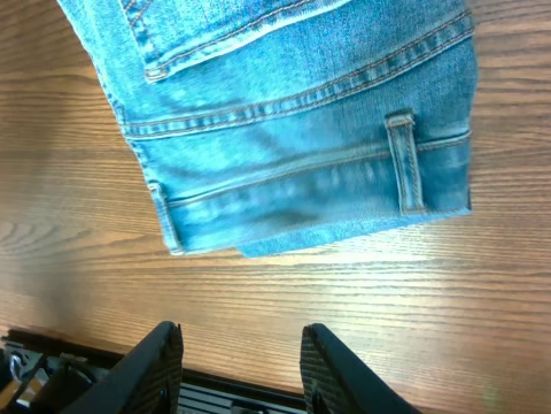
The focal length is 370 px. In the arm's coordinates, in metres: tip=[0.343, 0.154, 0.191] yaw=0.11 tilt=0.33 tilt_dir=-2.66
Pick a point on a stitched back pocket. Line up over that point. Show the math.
Stitched back pocket: pixel (188, 30)
Spot straight below the gripper: (328, 116)
Error right in the image ≈ -0.096 m
Error up in the image ≈ 0.051 m
Image right, in the arm's axes = (cos(yaw), sin(yaw)) = (cos(0.11), sin(0.11)) = (0.994, 0.110)
Image up, in the arm's axes = (-sin(yaw), cos(yaw)) = (-0.110, 0.994)
Move = error right × image right + error up × image up = -0.096 × (0.994, 0.110) + 0.051 × (-0.110, 0.994) = (-0.101, 0.040) m
Target = tip + move = (0.343, 0.154) + (-0.101, 0.040) = (0.242, 0.194) m
Length of the move = √((-0.101)² + 0.040²) = 0.109 m
Lined up before the move (within 0.02 m)? 0.109 ≥ 0.02, so no
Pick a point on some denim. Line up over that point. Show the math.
Denim: pixel (290, 101)
Spot straight below the gripper: (328, 116)
Error right in the image ≈ -0.026 m
Error up in the image ≈ 0.008 m
Image right, in the arm's axes = (cos(yaw), sin(yaw)) = (cos(0.11), sin(0.11)) = (0.994, 0.110)
Image up, in the arm's axes = (-sin(yaw), cos(yaw)) = (-0.110, 0.994)
Move = error right × image right + error up × image up = -0.026 × (0.994, 0.110) + 0.008 × (-0.110, 0.994) = (-0.027, 0.005) m
Target = tip + move = (0.343, 0.154) + (-0.027, 0.005) = (0.316, 0.159) m
Length of the move = √((-0.027)² + 0.005²) = 0.027 m
Lined up before the move (within 0.02 m)? 0.027 ≥ 0.02, so no
